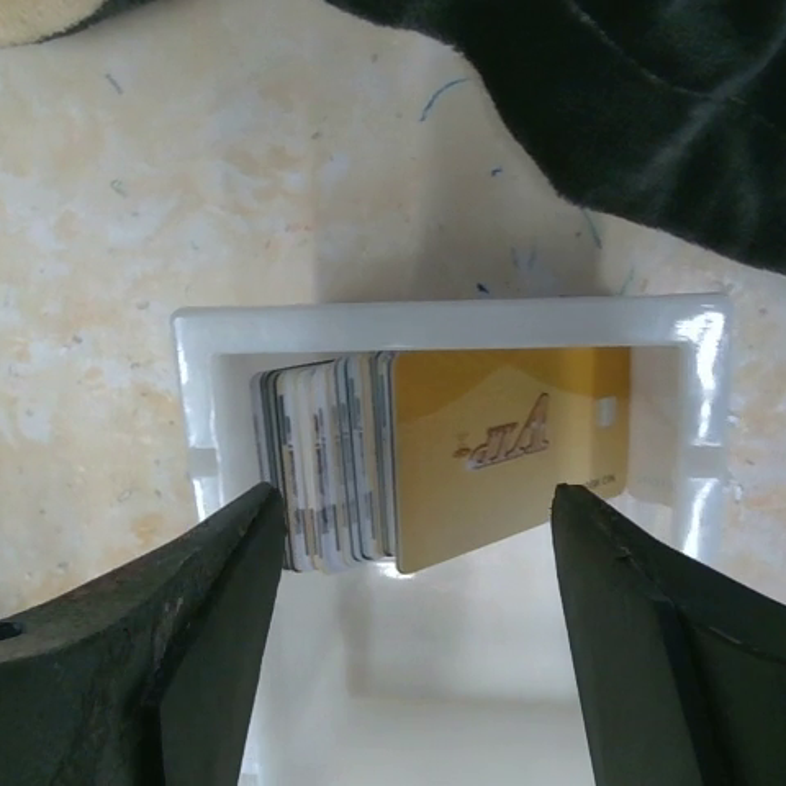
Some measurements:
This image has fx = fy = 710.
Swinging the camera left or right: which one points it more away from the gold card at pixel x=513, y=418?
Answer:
left
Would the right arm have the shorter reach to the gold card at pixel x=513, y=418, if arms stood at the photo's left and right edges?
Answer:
yes
